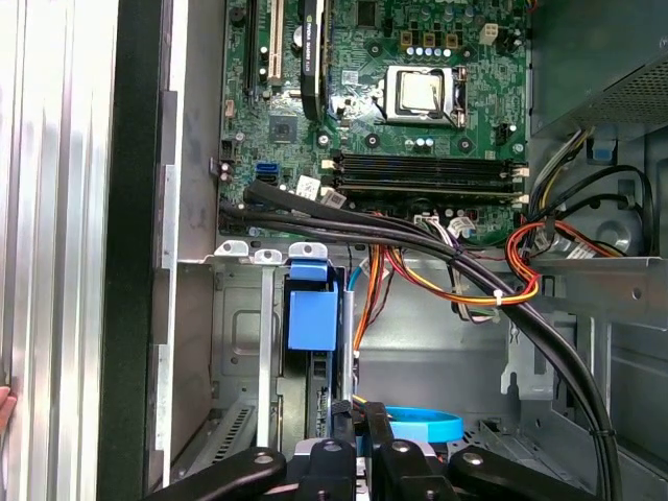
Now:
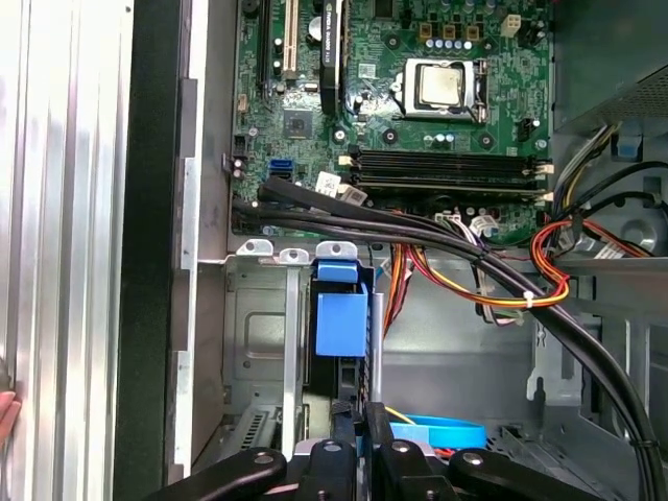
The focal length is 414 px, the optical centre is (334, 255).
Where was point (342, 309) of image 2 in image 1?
[313, 306]
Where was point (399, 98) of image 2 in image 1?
[381, 104]
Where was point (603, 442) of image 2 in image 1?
[573, 434]
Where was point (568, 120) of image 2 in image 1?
[544, 125]
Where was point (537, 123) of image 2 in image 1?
[513, 128]
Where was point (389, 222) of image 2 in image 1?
[367, 224]
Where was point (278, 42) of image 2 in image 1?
[263, 50]
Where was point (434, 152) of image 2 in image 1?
[415, 156]
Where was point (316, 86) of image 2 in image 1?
[300, 92]
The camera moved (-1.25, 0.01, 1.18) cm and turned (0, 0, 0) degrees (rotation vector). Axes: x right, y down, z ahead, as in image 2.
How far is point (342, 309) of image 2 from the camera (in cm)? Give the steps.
In image 1: (313, 306)
Lens distortion: small
Without the rotation = (313, 306) rotated by (0, 0, 0) degrees = (313, 306)
Parallax in x = 313 − 342 = -29 px
Pixels from centre = 313 − 334 = -21 px
Depth = (focal length × move right − pixels from centre × move ahead) ÷ parallax = (414 × (-1.25) − (-21) × 1.18) ÷ (-29) = (-517.5 − (-24.78)) ÷ (-29) = -492.72 ÷ (-29) = 17.0 cm
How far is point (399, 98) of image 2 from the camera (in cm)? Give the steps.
In image 1: (381, 104)
Lens distortion: small
Without the rotation = (381, 104) rotated by (0, 0, 0) degrees = (381, 104)
Parallax in x = 381 − 399 = -18 px
Pixels from centre = 381 − 334 = 47 px
Depth = (focal length × move right − pixels from centre × move ahead) ÷ parallax = (414 × (-1.25) − 47 × 1.18) ÷ (-18) = (-517.5 − 55.46) ÷ (-18) = -572.96 ÷ (-18) = 31.8 cm
